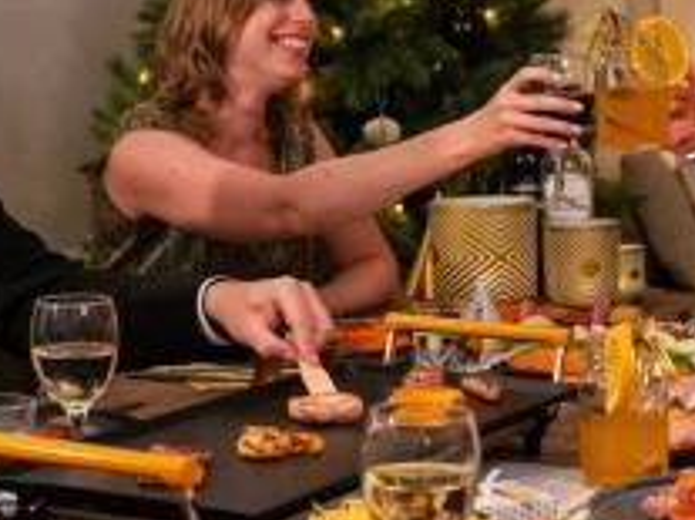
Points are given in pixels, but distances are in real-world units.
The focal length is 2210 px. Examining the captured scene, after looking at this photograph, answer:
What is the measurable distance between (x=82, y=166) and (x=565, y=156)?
2409 mm

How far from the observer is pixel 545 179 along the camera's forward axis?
13.5 feet

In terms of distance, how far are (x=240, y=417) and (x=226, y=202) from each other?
62.0 inches

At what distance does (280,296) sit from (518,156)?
2126 mm

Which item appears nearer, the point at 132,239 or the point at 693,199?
the point at 132,239

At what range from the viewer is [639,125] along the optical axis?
10.4 feet

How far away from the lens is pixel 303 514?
2.17m

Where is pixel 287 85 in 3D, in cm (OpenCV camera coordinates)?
(-12, -35, 450)

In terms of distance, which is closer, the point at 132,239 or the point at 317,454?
the point at 317,454

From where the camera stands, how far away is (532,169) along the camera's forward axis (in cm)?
466

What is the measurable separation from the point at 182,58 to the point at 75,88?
5.42 feet

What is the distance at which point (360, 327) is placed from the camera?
3438 mm

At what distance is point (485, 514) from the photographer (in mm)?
2200

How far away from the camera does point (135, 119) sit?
445 cm

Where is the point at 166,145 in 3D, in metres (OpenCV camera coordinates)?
(-0.34, -0.22, 4.19)

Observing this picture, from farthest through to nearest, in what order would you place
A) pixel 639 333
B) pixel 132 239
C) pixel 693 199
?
pixel 693 199 > pixel 132 239 > pixel 639 333

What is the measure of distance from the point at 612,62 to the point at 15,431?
3.90 feet

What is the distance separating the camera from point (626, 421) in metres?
2.49

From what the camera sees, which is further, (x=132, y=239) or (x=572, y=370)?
(x=132, y=239)

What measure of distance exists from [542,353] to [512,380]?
1.26ft

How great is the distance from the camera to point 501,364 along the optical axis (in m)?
3.03

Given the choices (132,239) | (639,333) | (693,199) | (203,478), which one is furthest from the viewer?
(693,199)

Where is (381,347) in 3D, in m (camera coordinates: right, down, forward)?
(0.05, 0.13, 3.26)
